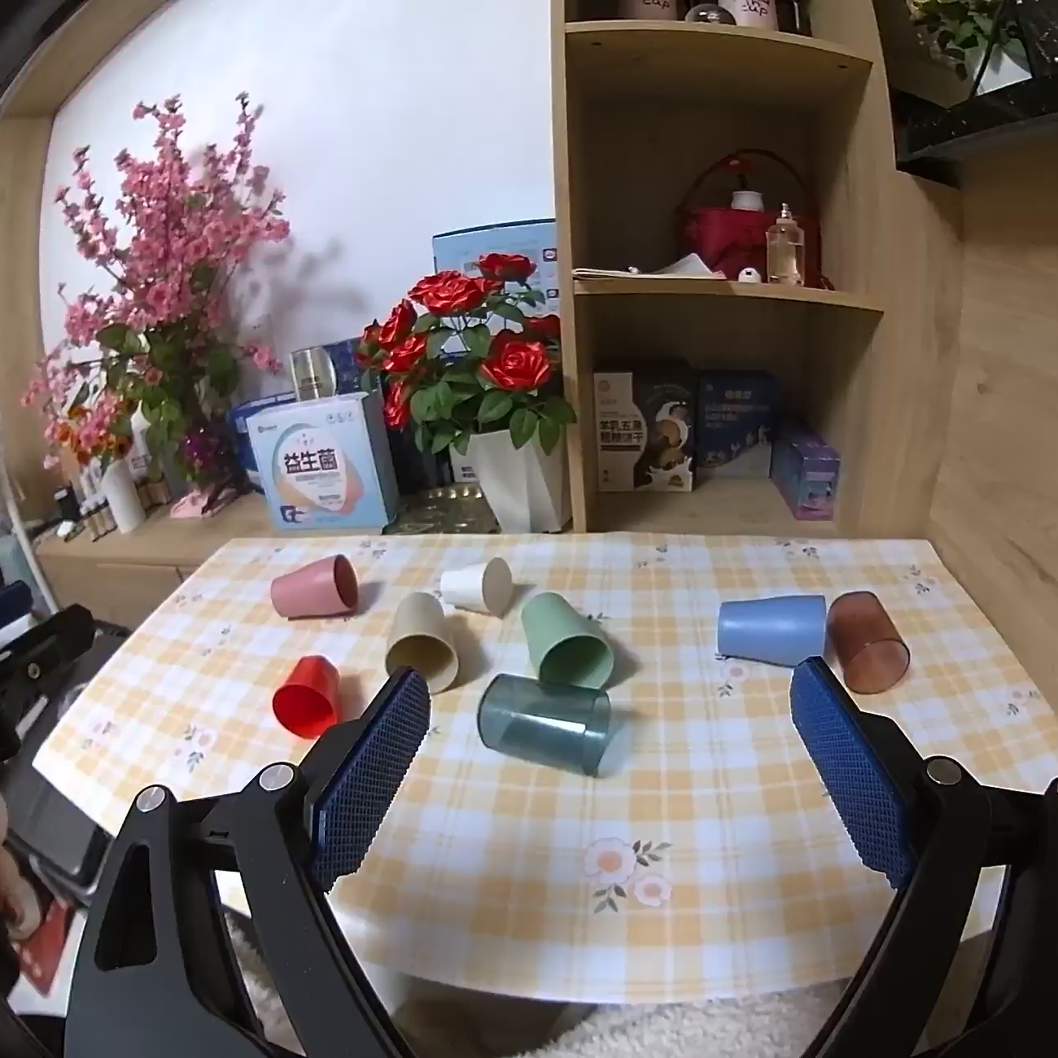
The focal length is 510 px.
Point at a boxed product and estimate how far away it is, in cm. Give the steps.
Pixel: (643, 405)
Opposite edges: (644, 366), (644, 489)
Span in pixels = 489 - 366 = 123 px
Real span ≈ 22.1 cm
Distance = focal length * real span / span in pixels = 510 * 22.1 / 123 = 91.6 cm
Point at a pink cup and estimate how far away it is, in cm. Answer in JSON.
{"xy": [321, 589], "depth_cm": 53.2}
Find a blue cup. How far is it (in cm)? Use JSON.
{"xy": [783, 630], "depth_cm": 45.0}
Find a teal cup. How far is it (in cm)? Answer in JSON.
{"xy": [553, 633], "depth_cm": 43.6}
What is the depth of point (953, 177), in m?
0.42
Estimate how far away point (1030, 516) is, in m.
0.43
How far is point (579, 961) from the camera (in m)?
0.24
